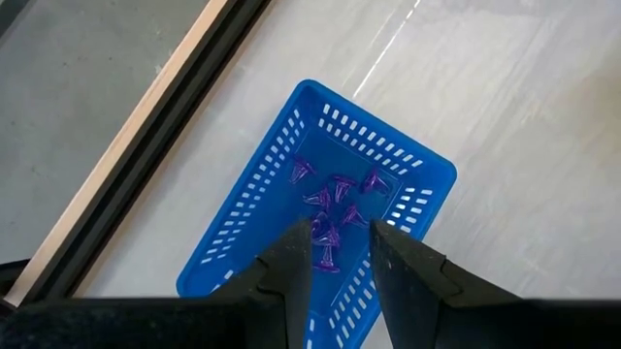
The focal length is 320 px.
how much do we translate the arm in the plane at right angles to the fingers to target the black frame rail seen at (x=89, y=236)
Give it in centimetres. 18cm left, 6cm down.
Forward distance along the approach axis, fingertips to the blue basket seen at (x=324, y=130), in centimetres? 14cm.
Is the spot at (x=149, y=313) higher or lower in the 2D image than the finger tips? Lower.
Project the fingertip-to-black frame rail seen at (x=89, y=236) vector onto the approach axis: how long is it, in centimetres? 11cm.
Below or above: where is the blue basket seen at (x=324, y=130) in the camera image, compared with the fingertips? Above.
